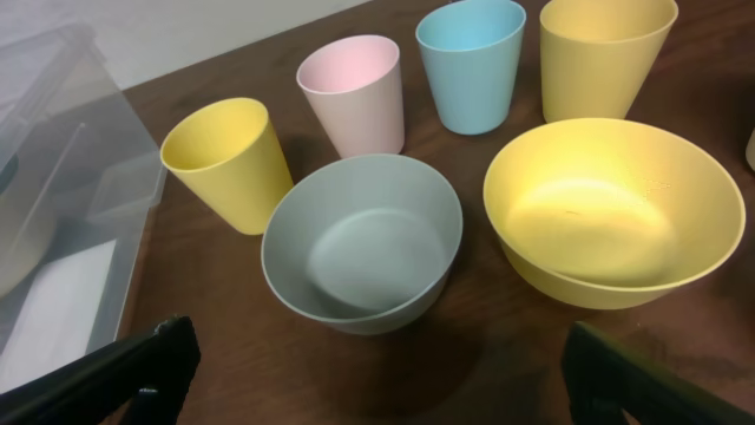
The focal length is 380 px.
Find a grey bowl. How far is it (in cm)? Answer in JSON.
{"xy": [362, 235], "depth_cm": 27.4}
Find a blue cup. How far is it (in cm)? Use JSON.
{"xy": [470, 31], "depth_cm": 30.1}
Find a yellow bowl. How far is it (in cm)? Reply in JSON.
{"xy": [615, 206], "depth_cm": 24.3}
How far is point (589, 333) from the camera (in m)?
0.085
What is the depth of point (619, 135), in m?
0.230
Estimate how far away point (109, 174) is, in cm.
30.4
